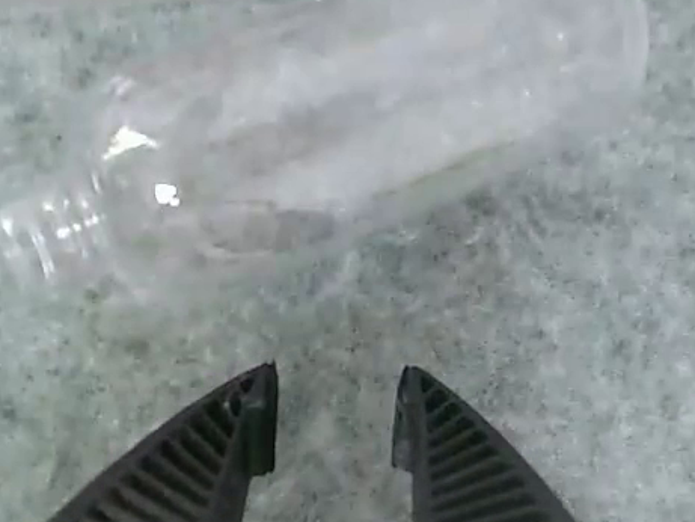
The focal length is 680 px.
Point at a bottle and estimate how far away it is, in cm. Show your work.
Location: (241, 154)
Opposite edges: (270, 21), (355, 235)
Size in the image = sqrt((355 - 270)^2 + (235 - 21)^2) = 230 px
Actual size ≈ 4.7 cm
Distance from the camera = focal length * actual size / size in the image = 680 * 4.7 / 230 = 13.9 cm
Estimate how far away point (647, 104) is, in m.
0.15
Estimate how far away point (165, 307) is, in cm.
13.1
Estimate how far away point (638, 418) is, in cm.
14.8
